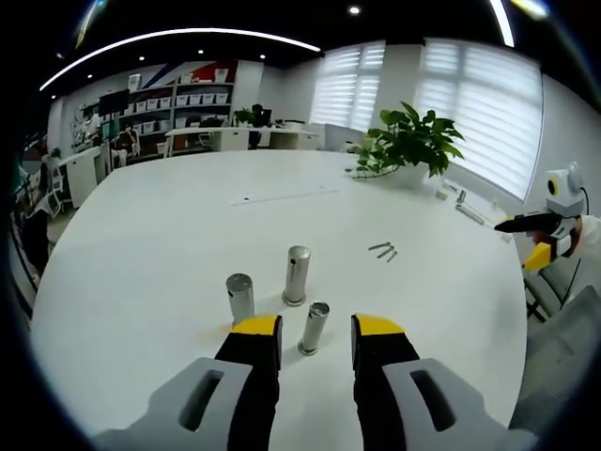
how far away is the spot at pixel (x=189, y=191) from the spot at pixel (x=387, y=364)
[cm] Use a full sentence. The spot at pixel (x=387, y=364) and the spot at pixel (x=189, y=191) are 48.7 cm apart.
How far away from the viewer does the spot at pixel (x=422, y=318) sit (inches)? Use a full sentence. Measured from the camera, the spot at pixel (x=422, y=318) is 7.8 in away.
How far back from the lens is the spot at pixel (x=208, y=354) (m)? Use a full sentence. The distance from the camera to the spot at pixel (x=208, y=354) is 0.129 m.
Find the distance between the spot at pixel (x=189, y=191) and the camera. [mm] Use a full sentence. The spot at pixel (x=189, y=191) is at a depth of 398 mm.
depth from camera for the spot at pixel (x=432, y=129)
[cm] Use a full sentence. Seen from the camera, the spot at pixel (x=432, y=129) lies at a depth of 63.8 cm.
